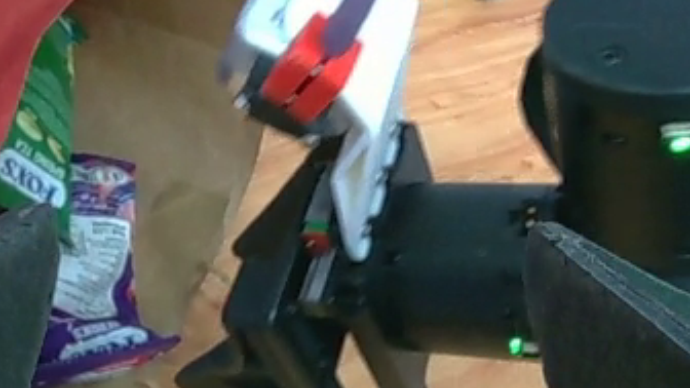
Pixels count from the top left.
If the camera swivels sideways, in which direction, right or left, is the green packet @ (29, 167) lost before it is ever centred? right
Using the usual image convention with the origin at the top-left corner, which has a greater row index: the green packet @ (29, 167) or the purple packet @ (99, 339)? the purple packet
In a 180-degree rotated copy of this photo, is the gripper to the left of the purple packet @ (99, 339)? yes
